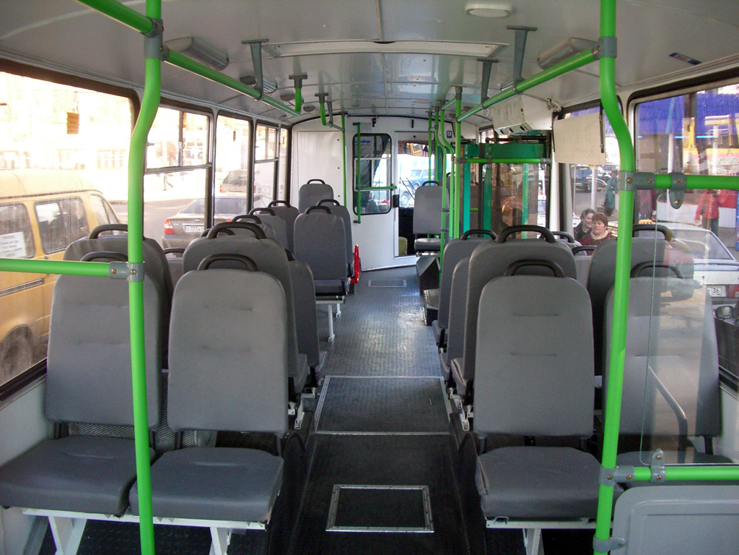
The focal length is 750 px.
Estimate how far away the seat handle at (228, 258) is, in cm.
253.8
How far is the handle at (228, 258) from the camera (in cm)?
253.8
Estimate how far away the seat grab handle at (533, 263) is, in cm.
261.3
